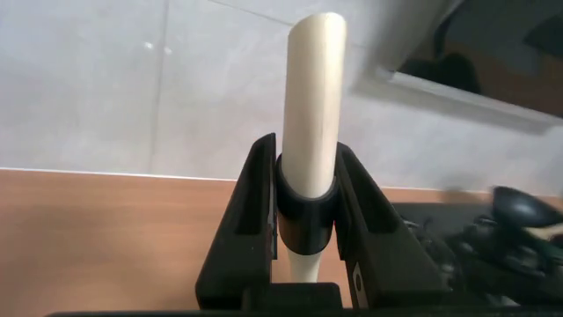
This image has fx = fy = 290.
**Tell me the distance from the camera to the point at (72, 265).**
447 mm

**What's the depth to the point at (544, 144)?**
1162 mm

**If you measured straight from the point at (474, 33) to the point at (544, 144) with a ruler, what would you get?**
997 mm

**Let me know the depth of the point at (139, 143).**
639 mm

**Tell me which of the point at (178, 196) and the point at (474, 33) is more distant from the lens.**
the point at (178, 196)

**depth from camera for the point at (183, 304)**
448 mm

